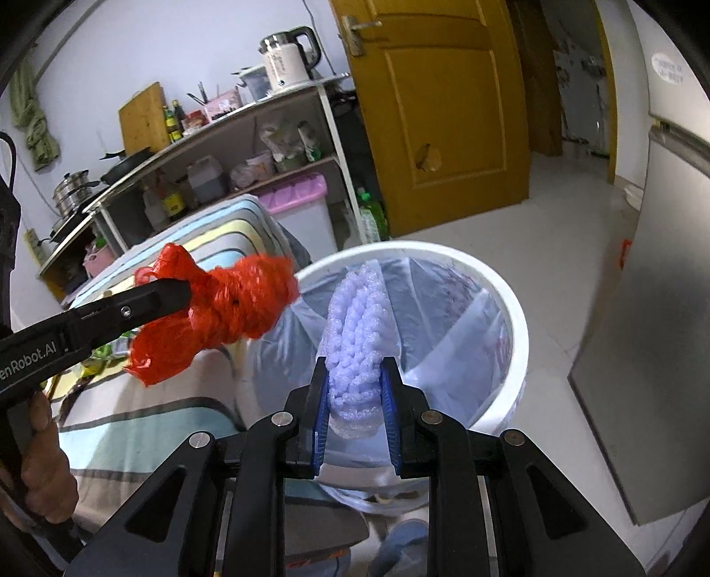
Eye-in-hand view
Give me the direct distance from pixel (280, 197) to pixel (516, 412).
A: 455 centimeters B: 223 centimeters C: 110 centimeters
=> C: 110 centimeters
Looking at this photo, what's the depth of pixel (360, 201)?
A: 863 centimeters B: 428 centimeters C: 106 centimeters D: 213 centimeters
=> C: 106 centimeters
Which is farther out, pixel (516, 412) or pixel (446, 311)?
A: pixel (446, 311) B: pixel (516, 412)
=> B: pixel (516, 412)
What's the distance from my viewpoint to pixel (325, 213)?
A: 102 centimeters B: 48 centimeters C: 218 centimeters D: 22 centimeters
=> A: 102 centimeters
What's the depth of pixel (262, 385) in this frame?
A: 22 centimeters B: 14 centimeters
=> A: 22 centimeters
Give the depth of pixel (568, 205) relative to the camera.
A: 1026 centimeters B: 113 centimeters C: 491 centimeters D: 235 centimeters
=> B: 113 centimeters
